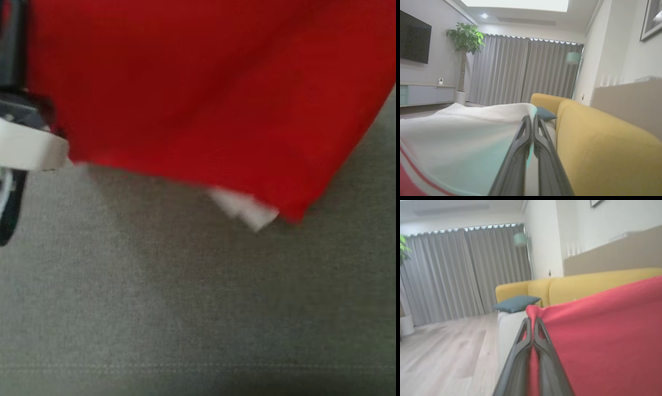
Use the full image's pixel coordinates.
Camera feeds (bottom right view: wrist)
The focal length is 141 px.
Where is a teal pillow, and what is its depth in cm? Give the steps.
Location: (516, 303)
Endpoints: (494, 308), (540, 299)
Apparent span = sqrt((540 - 494)^2 + (308 - 299)^2) = 47 px
Real span ≈ 60.2 cm
Depth = focal length * real span / apparent span = 141 * 60.2 / 47 = 180.6 cm
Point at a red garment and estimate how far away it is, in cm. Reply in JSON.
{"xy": [621, 343], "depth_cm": 11.2}
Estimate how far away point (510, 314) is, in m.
1.545
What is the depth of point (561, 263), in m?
1.899
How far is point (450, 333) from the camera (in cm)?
243.0
